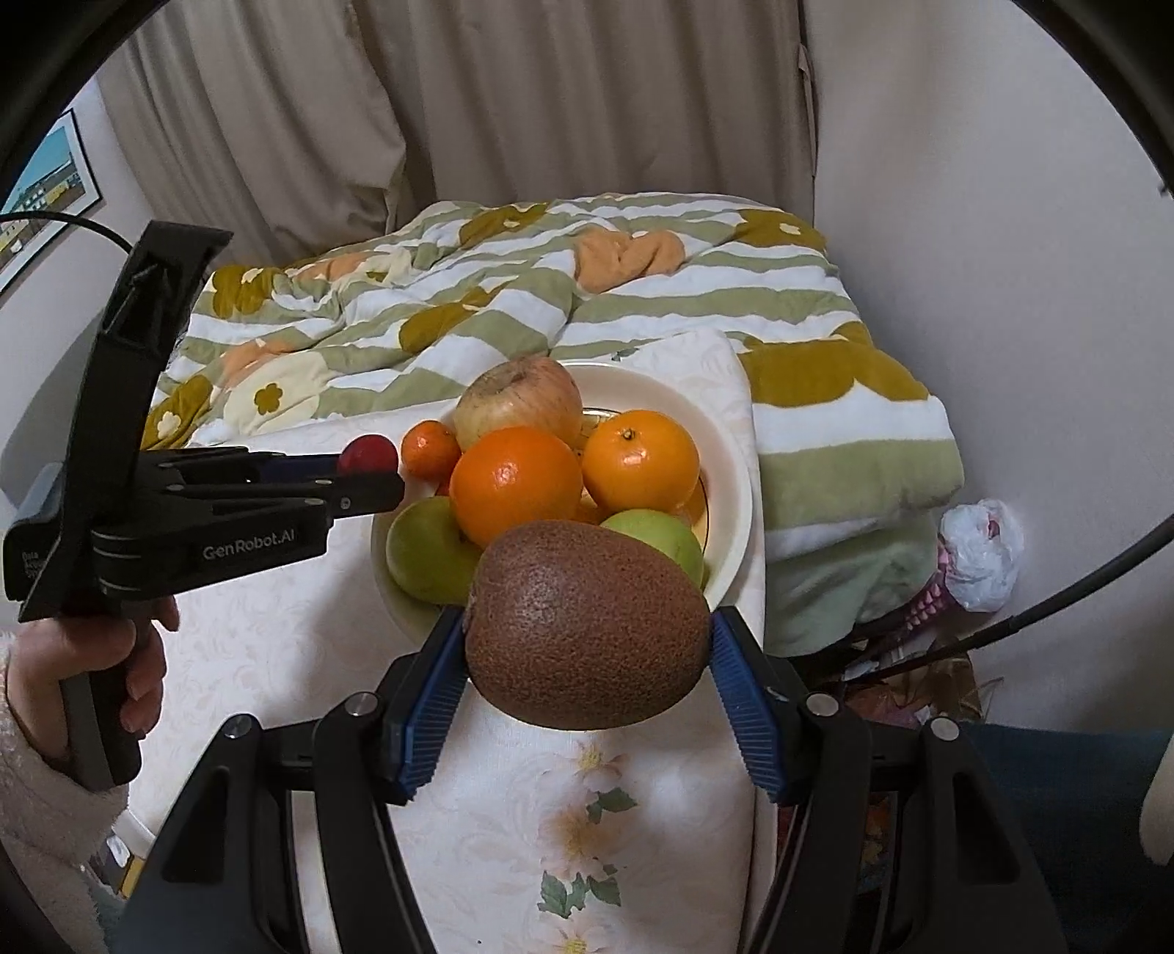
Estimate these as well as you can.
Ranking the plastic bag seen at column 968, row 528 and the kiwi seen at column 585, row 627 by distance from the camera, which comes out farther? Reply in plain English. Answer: Of the plastic bag seen at column 968, row 528 and the kiwi seen at column 585, row 627, the more distant from the viewpoint is the plastic bag.
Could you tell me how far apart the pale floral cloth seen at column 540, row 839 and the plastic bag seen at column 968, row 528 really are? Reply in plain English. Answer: The segment joining the pale floral cloth seen at column 540, row 839 and the plastic bag seen at column 968, row 528 has a length of 0.633 metres.
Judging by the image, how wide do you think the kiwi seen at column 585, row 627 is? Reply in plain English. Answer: A gripper closing on the kiwi seen at column 585, row 627 needs an opening of about 0.058 metres.
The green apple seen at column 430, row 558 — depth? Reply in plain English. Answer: The green apple seen at column 430, row 558 appears at a camera distance of 0.192 metres.
